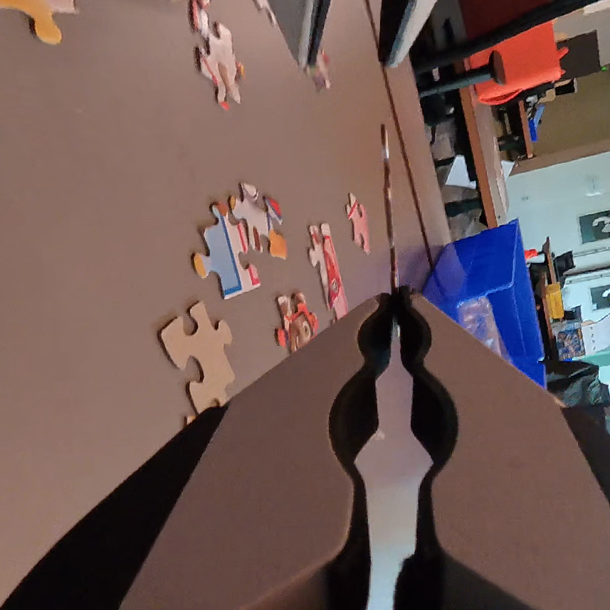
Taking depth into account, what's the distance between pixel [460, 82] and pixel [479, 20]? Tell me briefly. The real-world distance between pixel [460, 82] and pixel [479, 20] is approximately 209 millimetres.
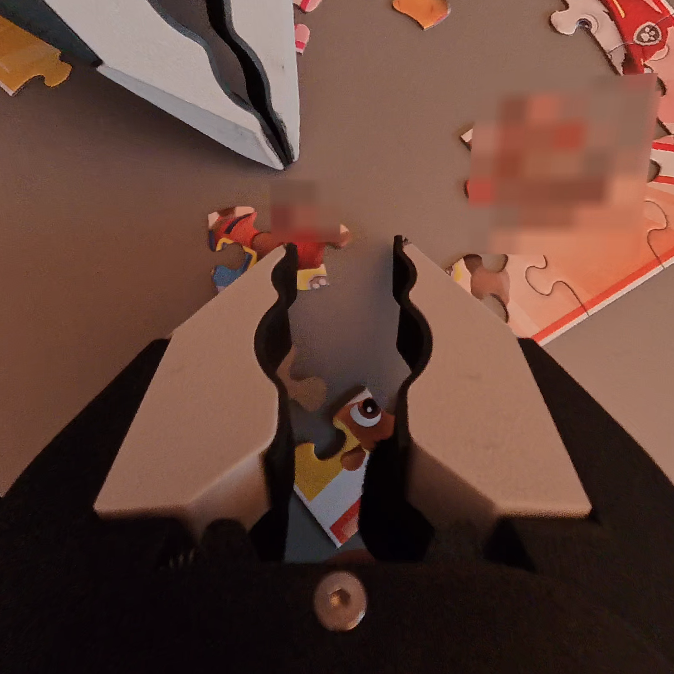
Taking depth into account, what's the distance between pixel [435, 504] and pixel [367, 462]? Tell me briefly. The real-world distance between pixel [435, 504] and pixel [367, 462] is approximately 80 millimetres.
